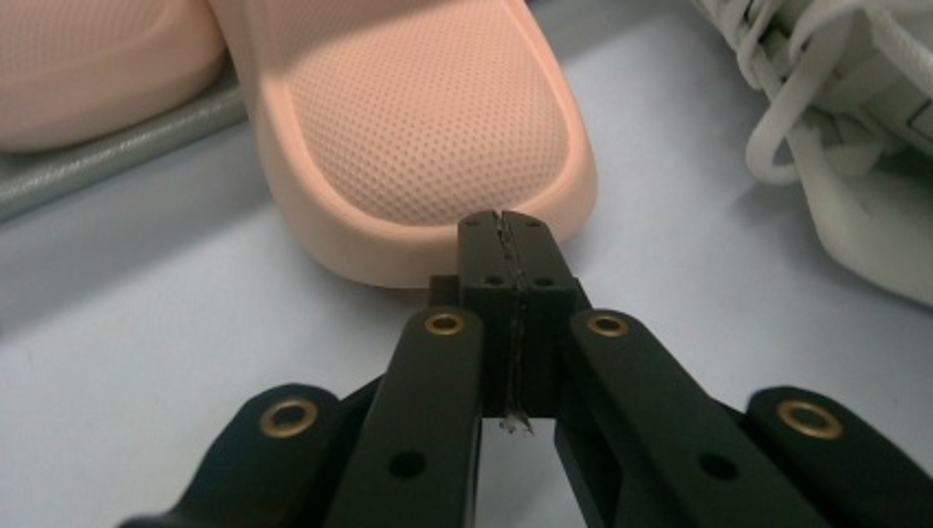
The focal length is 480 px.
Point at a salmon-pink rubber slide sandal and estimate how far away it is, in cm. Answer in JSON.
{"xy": [412, 111], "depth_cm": 12.4}
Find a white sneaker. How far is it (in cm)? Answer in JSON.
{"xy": [835, 53], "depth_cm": 11.6}
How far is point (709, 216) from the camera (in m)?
0.147
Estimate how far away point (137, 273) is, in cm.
13.4
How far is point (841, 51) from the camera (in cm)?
11.5
